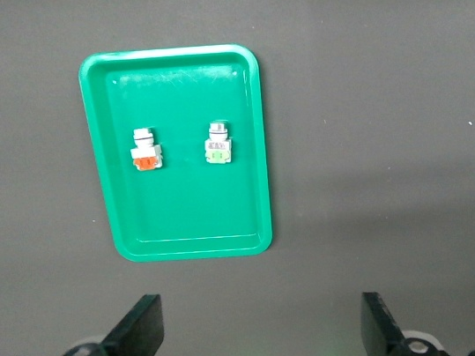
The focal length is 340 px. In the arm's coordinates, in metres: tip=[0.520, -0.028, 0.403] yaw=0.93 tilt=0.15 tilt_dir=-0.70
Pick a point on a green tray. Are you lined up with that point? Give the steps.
Green tray: at (184, 210)
Where the gripper would land: (280, 166)
Error right in the image ≈ -0.165 m
Error up in the image ≈ -0.072 m
Image right, in the arm's axes = (cos(yaw), sin(yaw)) = (cos(0.93), sin(0.93)) = (0.598, 0.802)
Image up, in the arm's axes = (-sin(yaw), cos(yaw)) = (-0.802, 0.598)
Move = error right × image right + error up × image up = -0.165 × (0.598, 0.802) + (-0.072) × (-0.802, 0.598) = (-0.041, -0.175) m
New position = tip + move = (0.520, -0.028) + (-0.041, -0.175) = (0.479, -0.203) m
Distance to move = √((-0.041)² + (-0.175)²) = 0.180 m
Lined up (within 0.02 m)? 0.180 ≥ 0.02, so no
